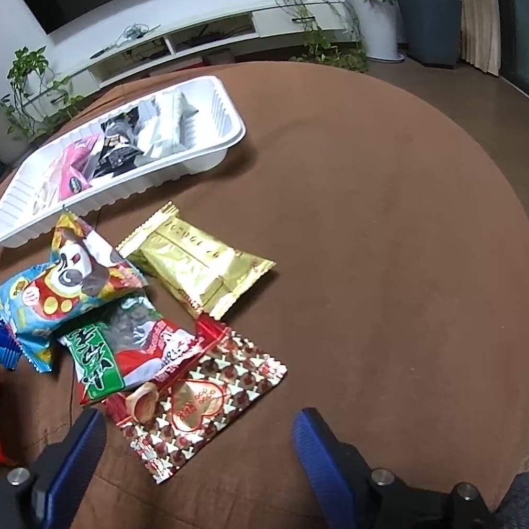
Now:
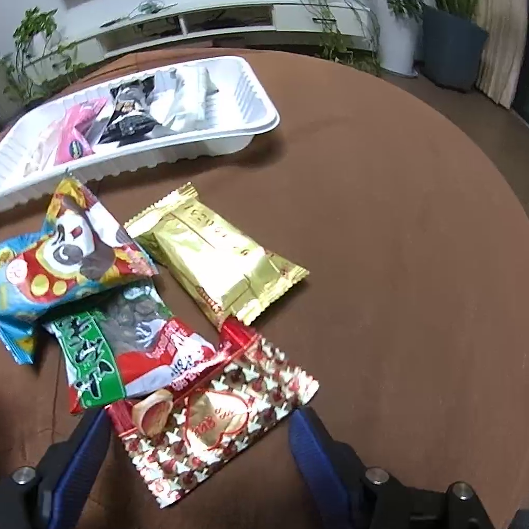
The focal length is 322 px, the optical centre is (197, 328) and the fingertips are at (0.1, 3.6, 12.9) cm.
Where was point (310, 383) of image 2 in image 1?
[278, 367]
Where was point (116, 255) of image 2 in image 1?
[110, 274]
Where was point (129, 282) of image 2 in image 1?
[124, 295]
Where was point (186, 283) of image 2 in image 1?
[171, 288]
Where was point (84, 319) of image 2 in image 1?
[89, 329]
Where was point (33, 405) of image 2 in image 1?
[53, 405]
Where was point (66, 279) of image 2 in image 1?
[70, 298]
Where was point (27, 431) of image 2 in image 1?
[49, 427]
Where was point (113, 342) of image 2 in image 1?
[114, 344]
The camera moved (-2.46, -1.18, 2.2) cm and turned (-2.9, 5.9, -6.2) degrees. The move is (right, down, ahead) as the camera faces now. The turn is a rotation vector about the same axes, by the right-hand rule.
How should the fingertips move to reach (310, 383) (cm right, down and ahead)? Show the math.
Same point in image 1: (278, 367)
Lens distortion: small
Corrected for the turn = (278, 367) rotated by (2.9, -5.9, 6.2) degrees = (240, 356)
Shift in x = 240 − 310 = -70 px
Pixels from centre = 240 − 197 = 43 px
Depth = (focal length × move right − pixels from centre × move ahead) ÷ shift = (322 × (-2.46) − 43 × 2.2) ÷ (-70) = (-792.12 − 94.6) ÷ (-70) = -886.72 ÷ (-70) = 12.7 cm
Right of the camera ≈ 4.7 cm
Down from the camera ≈ 2.3 cm
From the fingertips = (right, down, depth) − fingertips = (4.7, 2.3, 12.7) − (0.1, 3.6, 12.9) = (4.6, -1.3, -0.2) cm
Would closing now pinch that exact spot? maybe
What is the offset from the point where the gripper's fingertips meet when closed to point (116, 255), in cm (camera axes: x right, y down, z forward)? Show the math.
Same point in image 1: (110, 274)
Lens distortion: small
Corrected for the turn = (110, 274) rotated by (2.9, -5.9, 6.2) degrees = (80, 244)
Shift in x = 80 − 116 = -36 px
Pixels from centre = 80 − 197 = -117 px
Depth = (focal length × move right − pixels from centre × move ahead) ÷ shift = (322 × (-2.46) − (-117) × 2.2) ÷ (-36) = (-792.12 − (-257.4)) ÷ (-36) = -534.72 ÷ (-36) = 14.9 cm
Right of the camera ≈ -3.9 cm
Down from the camera ≈ -3.5 cm
From the fingertips = (right, down, depth) − fingertips = (-3.9, -3.5, 14.9) − (0.1, 3.6, 12.9) = (-4.0, -7.1, 2.0) cm
Would closing now pinch that exact spot? no
